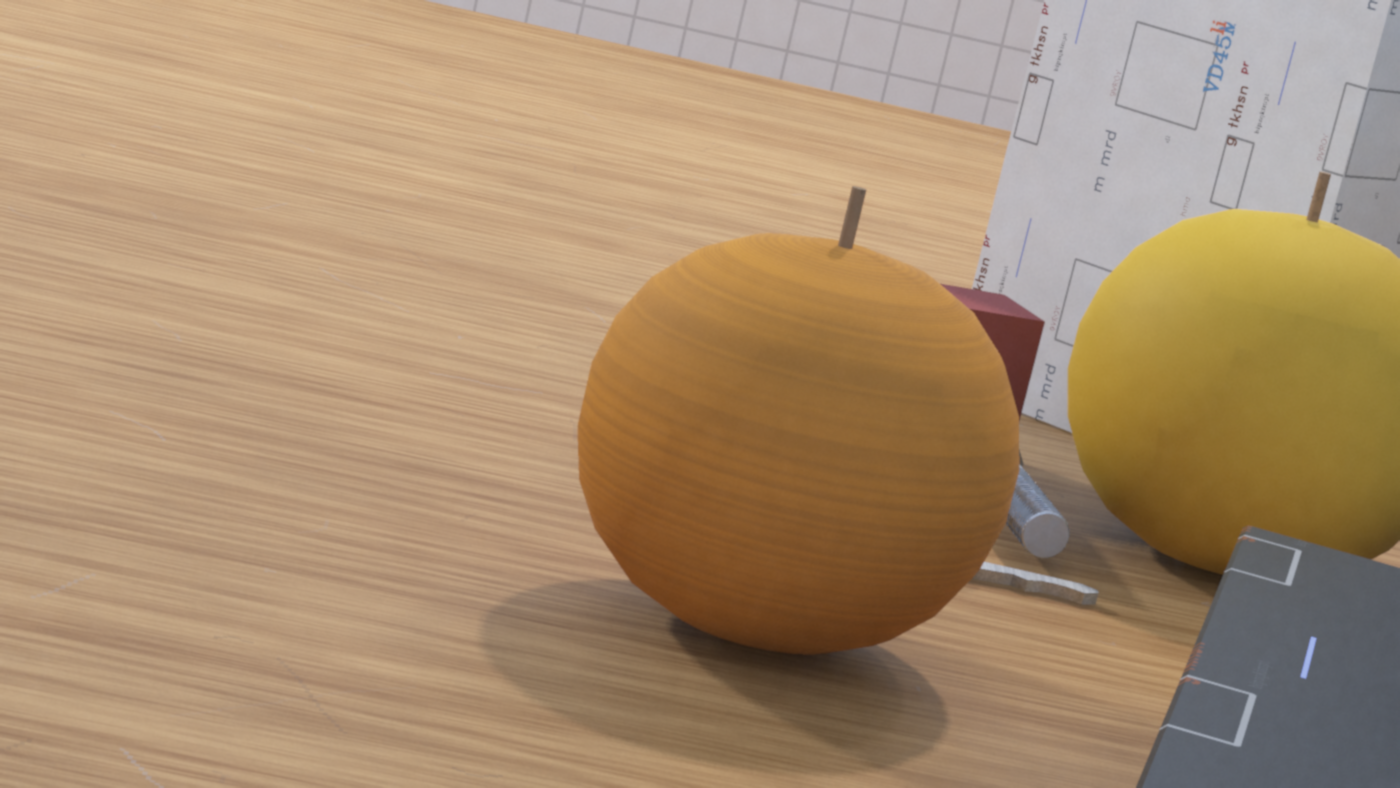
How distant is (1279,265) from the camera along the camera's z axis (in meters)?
0.633

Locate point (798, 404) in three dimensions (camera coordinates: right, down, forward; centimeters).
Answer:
(1.6, 0.2, 50.2)

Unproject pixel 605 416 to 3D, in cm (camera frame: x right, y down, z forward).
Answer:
(-1.5, 0.4, 52.1)

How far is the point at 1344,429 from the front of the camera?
625 mm

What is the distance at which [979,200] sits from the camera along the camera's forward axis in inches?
44.33

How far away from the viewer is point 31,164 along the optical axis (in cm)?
80.1

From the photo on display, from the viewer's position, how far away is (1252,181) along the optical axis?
2.406 ft

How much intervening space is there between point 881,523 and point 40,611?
5.17 inches

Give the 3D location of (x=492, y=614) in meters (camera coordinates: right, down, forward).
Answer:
(-0.034, 0.036, 0.523)

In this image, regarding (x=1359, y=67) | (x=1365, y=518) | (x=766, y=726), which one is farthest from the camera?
(x=1359, y=67)

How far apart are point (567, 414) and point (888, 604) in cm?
16.8

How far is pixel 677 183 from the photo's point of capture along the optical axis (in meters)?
1.008

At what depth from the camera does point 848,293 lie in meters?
0.514

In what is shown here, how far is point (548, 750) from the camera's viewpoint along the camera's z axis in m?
0.465

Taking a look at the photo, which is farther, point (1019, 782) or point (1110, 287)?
point (1110, 287)

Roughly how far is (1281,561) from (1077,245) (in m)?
0.272

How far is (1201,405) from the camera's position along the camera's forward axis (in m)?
0.628

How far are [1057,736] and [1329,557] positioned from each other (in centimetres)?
5.5

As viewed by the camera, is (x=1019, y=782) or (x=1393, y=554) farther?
(x=1393, y=554)

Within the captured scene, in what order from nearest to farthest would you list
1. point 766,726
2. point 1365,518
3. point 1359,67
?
point 766,726, point 1365,518, point 1359,67

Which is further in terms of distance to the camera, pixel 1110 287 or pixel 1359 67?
pixel 1359 67

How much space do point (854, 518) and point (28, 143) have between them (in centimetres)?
38.8
